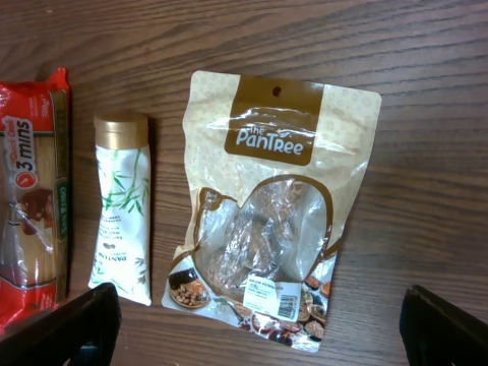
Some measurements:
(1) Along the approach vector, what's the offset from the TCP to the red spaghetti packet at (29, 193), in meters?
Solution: 0.240
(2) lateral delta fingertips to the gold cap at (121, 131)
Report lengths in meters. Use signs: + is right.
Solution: -0.124
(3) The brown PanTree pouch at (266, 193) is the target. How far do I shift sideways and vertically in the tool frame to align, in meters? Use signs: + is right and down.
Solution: [0.006, 0.050]
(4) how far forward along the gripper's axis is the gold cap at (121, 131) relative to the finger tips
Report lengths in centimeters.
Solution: 21.3
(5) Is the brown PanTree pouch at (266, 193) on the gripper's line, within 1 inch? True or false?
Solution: False
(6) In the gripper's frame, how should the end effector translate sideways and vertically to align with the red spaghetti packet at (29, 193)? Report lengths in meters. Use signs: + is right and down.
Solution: [-0.246, 0.086]
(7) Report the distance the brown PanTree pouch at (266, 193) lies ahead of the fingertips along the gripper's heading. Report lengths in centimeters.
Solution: 17.1
